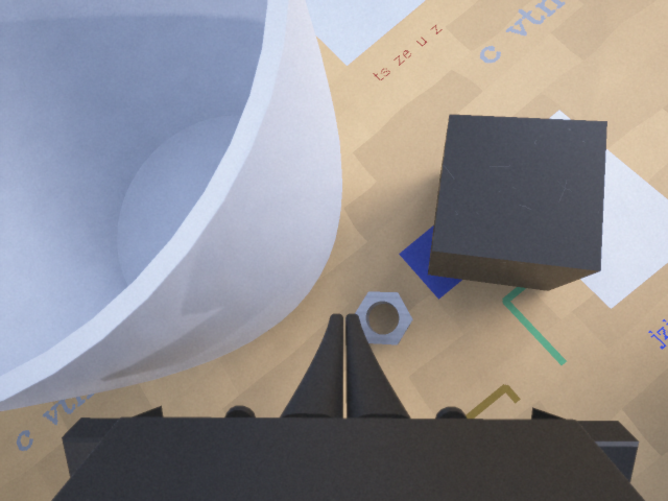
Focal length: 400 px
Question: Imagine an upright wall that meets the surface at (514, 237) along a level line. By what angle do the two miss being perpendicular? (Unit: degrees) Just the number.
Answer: 0

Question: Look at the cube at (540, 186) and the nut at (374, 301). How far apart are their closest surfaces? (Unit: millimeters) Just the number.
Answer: 14

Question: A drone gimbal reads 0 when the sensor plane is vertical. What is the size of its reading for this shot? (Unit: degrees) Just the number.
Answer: 73

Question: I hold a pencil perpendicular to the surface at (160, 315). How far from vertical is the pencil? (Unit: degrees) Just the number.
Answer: 90

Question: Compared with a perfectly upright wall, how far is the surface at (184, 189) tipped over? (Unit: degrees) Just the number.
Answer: 90

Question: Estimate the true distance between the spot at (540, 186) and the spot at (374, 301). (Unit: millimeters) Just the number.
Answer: 68

